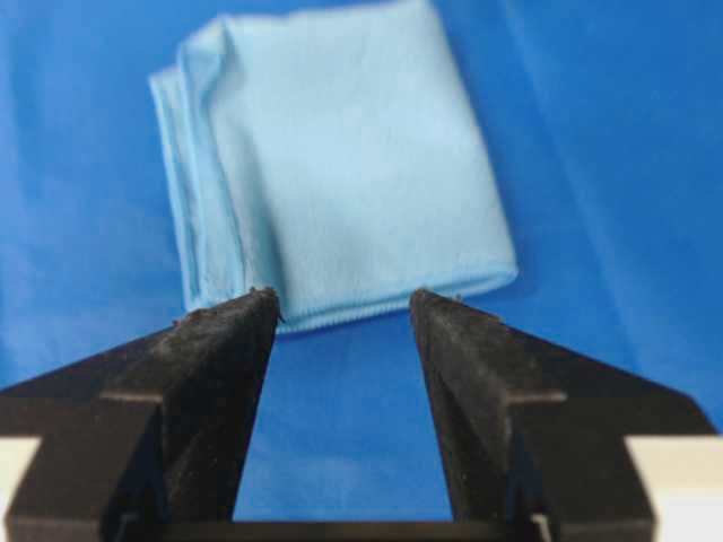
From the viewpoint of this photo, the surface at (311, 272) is 13 inches away.
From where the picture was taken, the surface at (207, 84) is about 14 inches away.
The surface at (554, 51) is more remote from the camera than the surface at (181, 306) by 2 inches.
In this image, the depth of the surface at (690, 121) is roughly 15 inches.
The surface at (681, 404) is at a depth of 3 inches.
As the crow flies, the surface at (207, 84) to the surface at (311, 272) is 4 inches.
